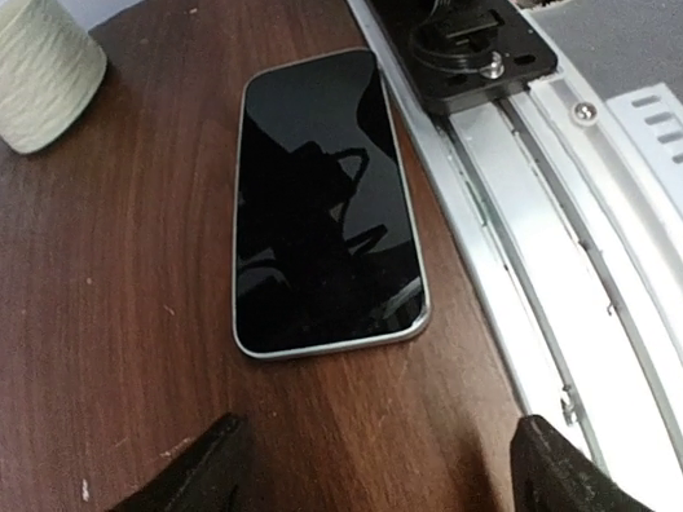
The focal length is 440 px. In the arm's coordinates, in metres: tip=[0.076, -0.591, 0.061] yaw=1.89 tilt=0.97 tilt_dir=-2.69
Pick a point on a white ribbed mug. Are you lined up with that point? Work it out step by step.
White ribbed mug: at (25, 67)
Going straight down, the gripper lands at: (409, 442)
Gap right in the picture ≈ -0.214 m
Gap up in the picture ≈ 0.172 m
Picture right, in the arm's axes = (cos(yaw), sin(yaw)) = (cos(1.89), sin(1.89)) = (-0.314, 0.949)
Picture up, in the arm's axes = (-sin(yaw), cos(yaw)) = (-0.949, -0.314)
Move = gap right × picture right + gap up × picture up = -0.214 × (-0.314, 0.949) + 0.172 × (-0.949, -0.314) = (-0.096, -0.257) m
Goal = tip + move = (0.076, -0.591) + (-0.096, -0.257) = (-0.020, -0.848) m
Distance to move = √((-0.096)² + (-0.257)²) = 0.274 m
Lined up (within 0.02 m)? 0.274 ≥ 0.02, so no
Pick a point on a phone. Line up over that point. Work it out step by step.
Phone: at (326, 202)
Going straight down, the gripper lands at: (409, 442)
Gap right in the picture ≈ -0.029 m
Gap up in the picture ≈ 0.090 m
Picture right, in the arm's axes = (cos(yaw), sin(yaw)) = (cos(1.89), sin(1.89)) = (-0.314, 0.949)
Picture up, in the arm's axes = (-sin(yaw), cos(yaw)) = (-0.949, -0.314)
Move = gap right × picture right + gap up × picture up = -0.029 × (-0.314, 0.949) + 0.090 × (-0.949, -0.314) = (-0.076, -0.056) m
Goal = tip + move = (0.076, -0.591) + (-0.076, -0.056) = (0.000, -0.647) m
Distance to move = √((-0.076)² + (-0.056)²) = 0.094 m
Lined up before the move (within 0.02 m)? 0.094 ≥ 0.02, so no
